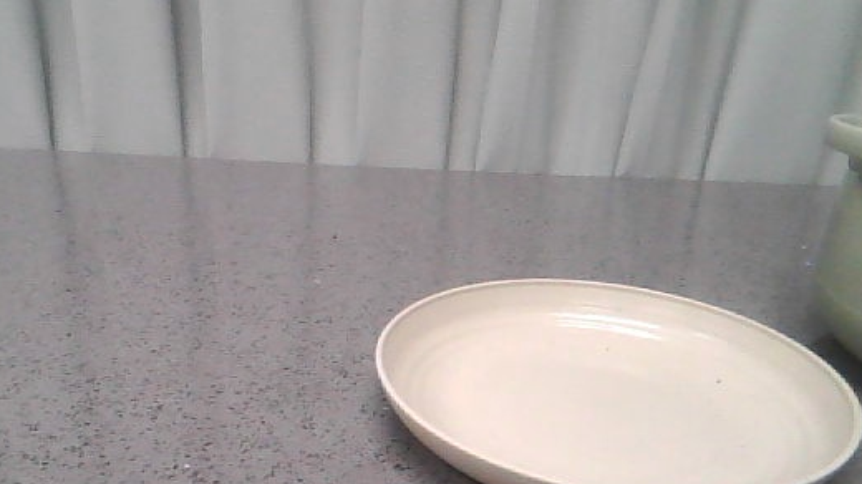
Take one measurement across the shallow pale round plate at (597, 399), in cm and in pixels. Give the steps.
Real size: about 18.2 cm
Endpoints: (377, 363), (858, 443)
Size in the image = sqrt((858 - 377)^2 + (443 - 363)^2) = 488 px
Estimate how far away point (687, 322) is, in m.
0.414
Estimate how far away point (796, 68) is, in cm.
73.2
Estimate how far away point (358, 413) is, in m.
0.362
